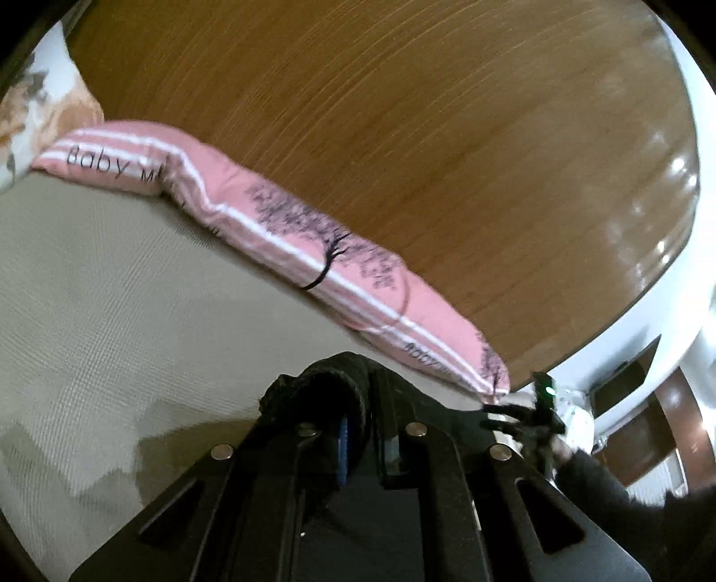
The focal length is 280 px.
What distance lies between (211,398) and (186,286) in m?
0.118

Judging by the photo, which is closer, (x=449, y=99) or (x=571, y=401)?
(x=449, y=99)

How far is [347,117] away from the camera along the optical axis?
379mm

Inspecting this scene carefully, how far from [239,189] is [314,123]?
199mm

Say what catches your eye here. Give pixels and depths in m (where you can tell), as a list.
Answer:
- floral pillow (31, 108)
- pants (322, 381)
- wooden headboard (403, 134): 0.400 m

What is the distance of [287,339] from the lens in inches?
12.41

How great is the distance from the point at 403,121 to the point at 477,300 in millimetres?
461

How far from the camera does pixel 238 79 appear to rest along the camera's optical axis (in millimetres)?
311

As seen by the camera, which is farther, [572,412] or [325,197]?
[572,412]

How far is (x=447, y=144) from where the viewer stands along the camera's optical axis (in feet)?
1.338

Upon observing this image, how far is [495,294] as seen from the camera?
646 mm

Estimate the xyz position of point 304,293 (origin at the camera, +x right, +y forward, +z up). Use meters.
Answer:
(-0.079, 0.386, 0.014)

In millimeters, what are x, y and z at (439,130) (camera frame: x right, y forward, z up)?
(137, 390, 296)

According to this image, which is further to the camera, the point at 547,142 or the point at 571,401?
the point at 571,401

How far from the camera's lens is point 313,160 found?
42.8 centimetres

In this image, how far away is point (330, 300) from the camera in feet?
1.230

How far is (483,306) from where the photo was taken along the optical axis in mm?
672

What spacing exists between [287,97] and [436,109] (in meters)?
0.247
